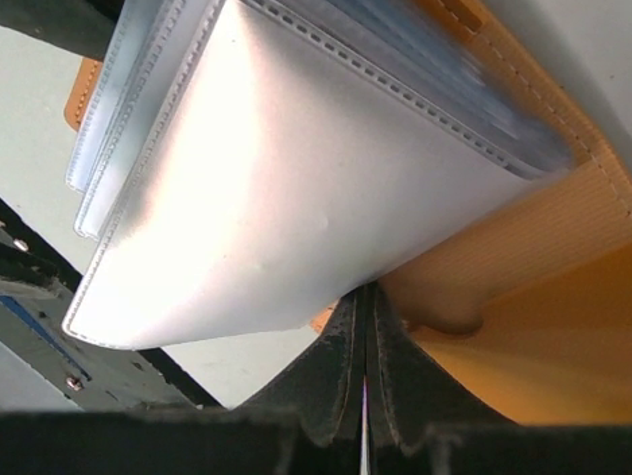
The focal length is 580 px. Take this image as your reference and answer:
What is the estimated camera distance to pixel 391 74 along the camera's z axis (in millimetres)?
81

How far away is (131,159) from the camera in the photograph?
0.113 meters

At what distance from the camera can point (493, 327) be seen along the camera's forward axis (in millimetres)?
120

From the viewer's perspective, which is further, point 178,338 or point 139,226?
point 178,338

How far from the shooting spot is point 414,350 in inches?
3.89

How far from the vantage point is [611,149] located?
89 mm

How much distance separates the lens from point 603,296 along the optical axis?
4.02 inches

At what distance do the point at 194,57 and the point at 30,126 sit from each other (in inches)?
4.58

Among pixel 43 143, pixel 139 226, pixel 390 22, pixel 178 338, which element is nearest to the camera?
pixel 390 22

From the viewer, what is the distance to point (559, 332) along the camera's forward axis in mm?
111

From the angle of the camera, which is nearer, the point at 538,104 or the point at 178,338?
the point at 538,104

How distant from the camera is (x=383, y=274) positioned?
11.7cm

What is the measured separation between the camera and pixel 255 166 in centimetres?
9.2

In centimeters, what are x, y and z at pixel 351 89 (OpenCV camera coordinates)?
(0.5, -2.1, 8.2)

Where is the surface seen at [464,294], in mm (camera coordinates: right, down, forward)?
(31, 12, 119)

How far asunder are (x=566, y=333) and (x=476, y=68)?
56 mm

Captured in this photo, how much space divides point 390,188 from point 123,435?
6.5 cm

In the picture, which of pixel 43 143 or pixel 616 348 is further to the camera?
pixel 43 143

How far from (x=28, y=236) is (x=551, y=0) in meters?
0.212

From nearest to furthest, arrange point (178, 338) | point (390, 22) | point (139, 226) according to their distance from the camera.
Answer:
point (390, 22) < point (139, 226) < point (178, 338)

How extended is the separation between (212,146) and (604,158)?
0.062 meters

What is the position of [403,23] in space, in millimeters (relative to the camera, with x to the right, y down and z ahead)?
(13, -31, 83)

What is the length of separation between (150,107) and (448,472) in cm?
8.4
